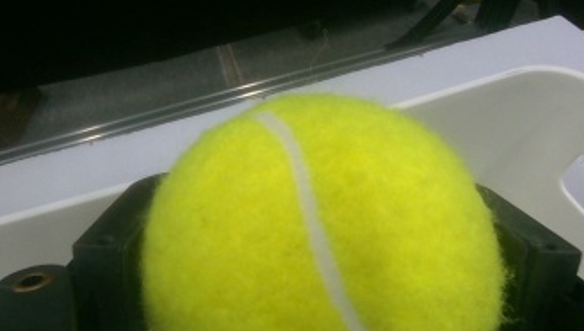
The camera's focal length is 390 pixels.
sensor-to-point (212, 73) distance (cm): 127.7
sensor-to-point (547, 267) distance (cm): 7.0
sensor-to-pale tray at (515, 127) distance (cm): 16.2
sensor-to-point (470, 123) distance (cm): 15.8
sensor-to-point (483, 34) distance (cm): 139.6
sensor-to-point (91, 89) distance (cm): 123.6
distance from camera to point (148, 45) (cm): 106.9
